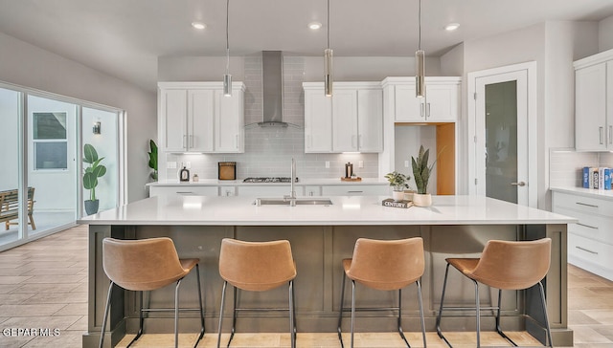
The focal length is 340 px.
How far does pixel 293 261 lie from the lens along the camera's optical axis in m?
2.25

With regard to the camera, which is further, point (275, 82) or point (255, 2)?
point (275, 82)

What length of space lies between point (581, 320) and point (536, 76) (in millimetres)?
2853

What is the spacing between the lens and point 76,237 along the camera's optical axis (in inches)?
211

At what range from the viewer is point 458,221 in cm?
211

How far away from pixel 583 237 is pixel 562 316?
187 centimetres

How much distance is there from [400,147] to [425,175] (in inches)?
108

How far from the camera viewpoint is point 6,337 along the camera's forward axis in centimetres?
247

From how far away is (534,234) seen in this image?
2377 millimetres

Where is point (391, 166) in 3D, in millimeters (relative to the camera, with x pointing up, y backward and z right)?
(101, -4805, 1194)

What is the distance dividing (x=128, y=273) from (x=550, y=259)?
8.49 feet

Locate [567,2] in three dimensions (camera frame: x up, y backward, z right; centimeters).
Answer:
(182, -360, 276)

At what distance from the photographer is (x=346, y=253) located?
8.09 ft

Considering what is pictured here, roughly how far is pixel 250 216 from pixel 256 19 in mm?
2723

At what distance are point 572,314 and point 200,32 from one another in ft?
16.0

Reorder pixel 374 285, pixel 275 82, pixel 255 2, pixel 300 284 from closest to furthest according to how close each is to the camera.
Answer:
pixel 374 285
pixel 300 284
pixel 255 2
pixel 275 82

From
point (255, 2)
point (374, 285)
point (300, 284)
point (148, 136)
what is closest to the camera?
point (374, 285)

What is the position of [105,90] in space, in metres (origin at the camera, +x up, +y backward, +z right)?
(1.60, -6.50, -3.82)

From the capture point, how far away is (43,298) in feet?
10.2

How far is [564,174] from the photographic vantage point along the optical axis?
4156mm

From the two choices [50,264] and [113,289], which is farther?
[50,264]

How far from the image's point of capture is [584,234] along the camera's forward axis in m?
3.66
